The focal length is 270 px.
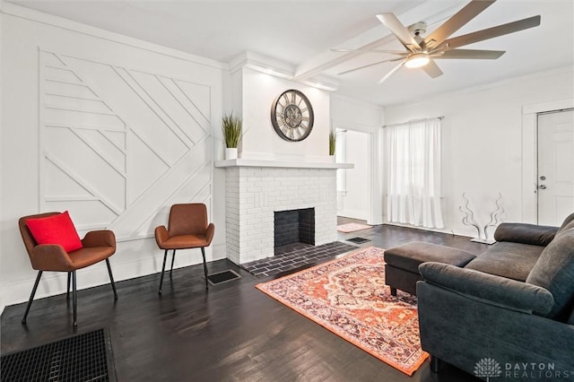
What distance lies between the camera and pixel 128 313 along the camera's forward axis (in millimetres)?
2391

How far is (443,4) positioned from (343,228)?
175 inches

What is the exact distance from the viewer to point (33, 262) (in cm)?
225

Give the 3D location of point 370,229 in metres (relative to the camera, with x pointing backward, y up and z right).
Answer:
(-5.92, -0.85, 1.86)

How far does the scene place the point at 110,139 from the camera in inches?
121

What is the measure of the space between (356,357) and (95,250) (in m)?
2.51

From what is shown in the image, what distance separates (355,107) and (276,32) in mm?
3266

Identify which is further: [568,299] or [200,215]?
[200,215]

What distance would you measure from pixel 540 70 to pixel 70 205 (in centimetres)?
687

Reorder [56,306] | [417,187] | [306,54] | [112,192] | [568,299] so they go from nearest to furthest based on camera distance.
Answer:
[568,299] < [56,306] < [112,192] < [306,54] < [417,187]

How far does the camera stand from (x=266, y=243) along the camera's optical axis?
396 centimetres

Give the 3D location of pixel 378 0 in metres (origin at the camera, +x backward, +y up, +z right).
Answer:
(-2.51, 1.79, 0.85)

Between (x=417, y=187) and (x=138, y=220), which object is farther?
(x=417, y=187)

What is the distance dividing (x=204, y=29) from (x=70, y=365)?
3.28m

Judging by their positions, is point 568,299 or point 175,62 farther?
point 175,62

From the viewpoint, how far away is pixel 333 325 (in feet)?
7.13

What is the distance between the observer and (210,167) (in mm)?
3850

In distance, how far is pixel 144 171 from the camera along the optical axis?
3303 mm

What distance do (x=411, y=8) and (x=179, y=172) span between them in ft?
10.5

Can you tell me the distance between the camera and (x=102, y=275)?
3027mm

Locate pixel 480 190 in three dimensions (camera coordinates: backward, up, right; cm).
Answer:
(-506, 1, 367)

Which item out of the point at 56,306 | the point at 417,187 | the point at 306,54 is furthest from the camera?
the point at 417,187

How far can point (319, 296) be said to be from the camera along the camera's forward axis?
2.68m
